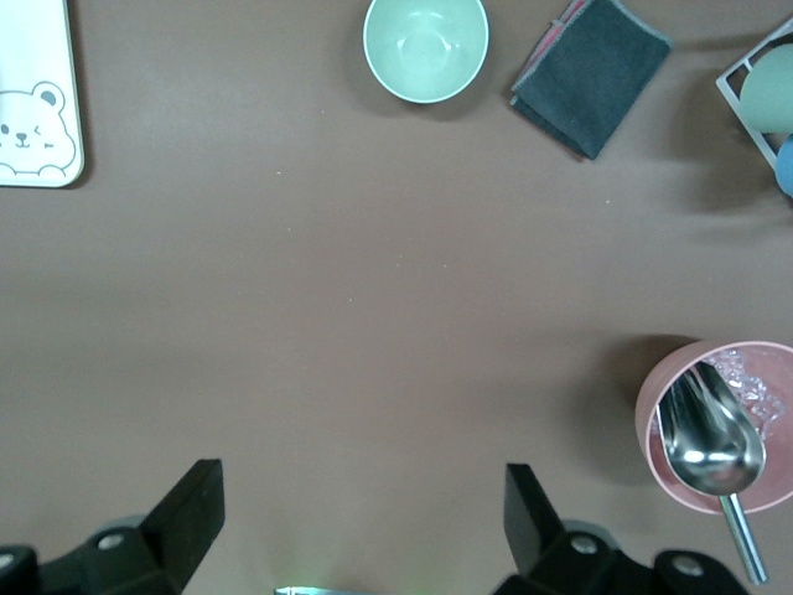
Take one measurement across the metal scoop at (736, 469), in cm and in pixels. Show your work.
Real size ≈ 7.9 cm
Edges: (701, 493), (765, 450)
Size in pixels = √((765 - 701)² + (493 - 450)²) = 77 px
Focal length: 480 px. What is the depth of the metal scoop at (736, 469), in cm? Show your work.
Distance = focal length × real size / size in pixels = 480 × 7.9 / 77 = 49.2 cm
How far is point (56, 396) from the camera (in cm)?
60.0
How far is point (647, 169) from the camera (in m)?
0.531
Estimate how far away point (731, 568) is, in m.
0.638
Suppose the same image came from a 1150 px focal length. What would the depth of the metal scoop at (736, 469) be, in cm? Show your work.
Distance = focal length × real size / size in pixels = 1150 × 7.9 / 77 = 118.0 cm
